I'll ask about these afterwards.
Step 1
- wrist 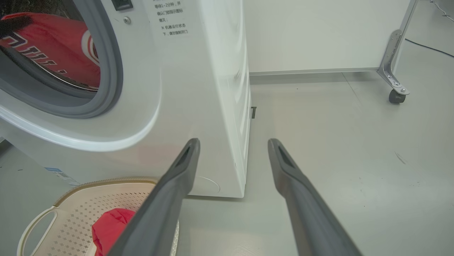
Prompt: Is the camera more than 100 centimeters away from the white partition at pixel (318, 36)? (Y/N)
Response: N

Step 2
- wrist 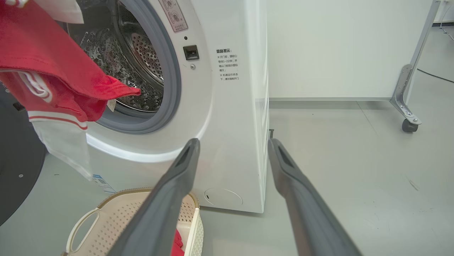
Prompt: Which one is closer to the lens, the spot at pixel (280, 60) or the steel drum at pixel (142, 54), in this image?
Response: The steel drum at pixel (142, 54) is the nearer one.

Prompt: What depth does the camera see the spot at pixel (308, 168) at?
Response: 61.7 centimeters, roughly.

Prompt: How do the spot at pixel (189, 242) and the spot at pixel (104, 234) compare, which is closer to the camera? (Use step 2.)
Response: Pretty sure it's the spot at pixel (189, 242).

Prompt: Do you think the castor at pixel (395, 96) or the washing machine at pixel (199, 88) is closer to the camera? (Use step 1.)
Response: The washing machine.

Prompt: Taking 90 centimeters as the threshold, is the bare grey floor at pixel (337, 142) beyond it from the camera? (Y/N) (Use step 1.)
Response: N

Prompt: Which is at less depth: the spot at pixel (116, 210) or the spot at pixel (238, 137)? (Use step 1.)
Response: That's the spot at pixel (238, 137).

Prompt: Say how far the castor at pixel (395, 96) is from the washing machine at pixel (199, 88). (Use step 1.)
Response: 79.8 centimeters or so.

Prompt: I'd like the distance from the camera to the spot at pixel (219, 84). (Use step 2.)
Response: It's about 26.6 centimeters away.

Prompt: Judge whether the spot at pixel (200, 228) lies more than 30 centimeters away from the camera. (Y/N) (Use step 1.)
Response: Y

